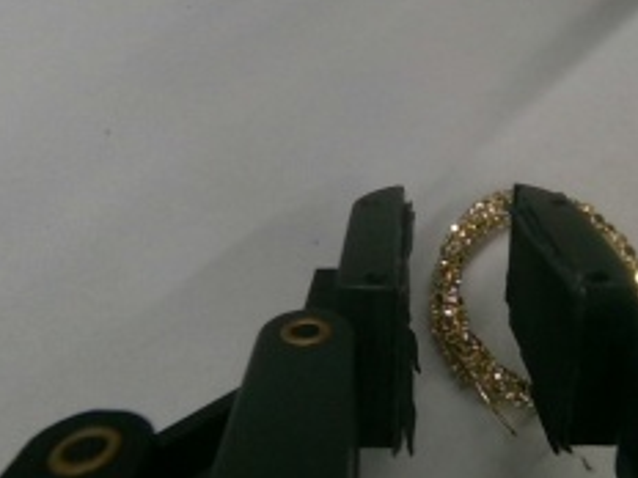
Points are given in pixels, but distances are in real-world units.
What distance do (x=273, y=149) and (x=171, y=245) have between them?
0.096ft

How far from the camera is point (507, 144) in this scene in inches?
5.08

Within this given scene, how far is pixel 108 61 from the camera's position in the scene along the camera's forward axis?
142mm

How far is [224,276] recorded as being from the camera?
4.72 inches

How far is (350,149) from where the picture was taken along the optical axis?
13.0 centimetres

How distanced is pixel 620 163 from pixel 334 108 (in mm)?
66

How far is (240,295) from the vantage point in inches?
4.65

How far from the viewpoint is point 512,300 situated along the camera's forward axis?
10.4cm

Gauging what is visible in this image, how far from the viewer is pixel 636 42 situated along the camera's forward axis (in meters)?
0.140

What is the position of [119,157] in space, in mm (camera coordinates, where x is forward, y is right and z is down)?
(132, -42, -17)

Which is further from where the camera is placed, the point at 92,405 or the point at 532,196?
the point at 92,405

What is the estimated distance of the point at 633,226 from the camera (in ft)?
0.393

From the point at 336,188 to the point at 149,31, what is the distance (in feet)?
0.203

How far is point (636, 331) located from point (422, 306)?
0.170 ft

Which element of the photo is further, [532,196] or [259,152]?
[259,152]

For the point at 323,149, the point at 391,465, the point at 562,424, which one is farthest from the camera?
the point at 323,149

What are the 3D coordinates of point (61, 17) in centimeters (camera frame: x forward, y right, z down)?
(14.8, -6.1, -5.4)

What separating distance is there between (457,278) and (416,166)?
0.027m

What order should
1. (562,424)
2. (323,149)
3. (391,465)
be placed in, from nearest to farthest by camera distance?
(562,424), (391,465), (323,149)

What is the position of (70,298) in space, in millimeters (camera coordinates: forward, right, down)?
(120, -46, 11)

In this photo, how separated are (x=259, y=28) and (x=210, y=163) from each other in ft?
0.128

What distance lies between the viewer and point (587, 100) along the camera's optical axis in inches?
5.24
